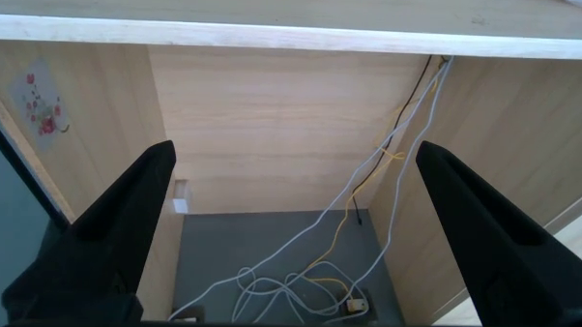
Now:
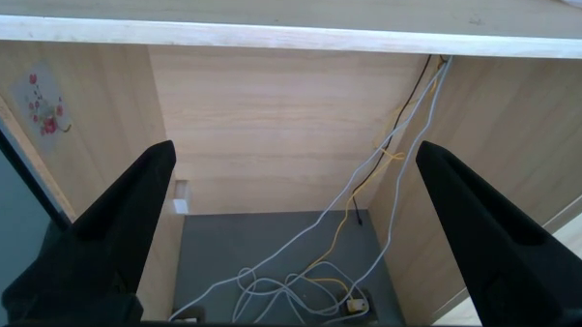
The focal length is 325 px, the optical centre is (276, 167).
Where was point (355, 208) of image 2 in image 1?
[355, 208]
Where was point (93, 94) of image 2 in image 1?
[92, 93]
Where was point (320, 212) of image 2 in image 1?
[320, 211]
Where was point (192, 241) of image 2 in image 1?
[192, 240]
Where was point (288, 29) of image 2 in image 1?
[289, 29]
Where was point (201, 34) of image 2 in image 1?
[200, 34]
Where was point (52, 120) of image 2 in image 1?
[50, 120]
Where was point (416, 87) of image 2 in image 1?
[416, 87]
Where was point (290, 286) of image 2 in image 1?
[290, 286]
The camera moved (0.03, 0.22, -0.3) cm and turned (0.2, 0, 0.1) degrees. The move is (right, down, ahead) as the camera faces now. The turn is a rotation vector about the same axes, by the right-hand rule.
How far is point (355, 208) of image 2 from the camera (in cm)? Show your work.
In image 1: (355, 208)
Lens distortion: small
Corrected for the turn = (355, 208) rotated by (-0.2, 0, -0.1) degrees = (355, 209)
Shift in y = 209 − 208 = 1 px, too small to triangulate
Depth by eye ≈ 124.1 cm
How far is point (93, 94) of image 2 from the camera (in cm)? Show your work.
In image 1: (92, 93)
Lens distortion: small
Corrected for the turn = (92, 93) rotated by (-0.2, 0, -0.1) degrees = (92, 95)
Shift in x = 92 − 93 = -1 px, too small to triangulate
Depth by eye ≈ 46.4 cm
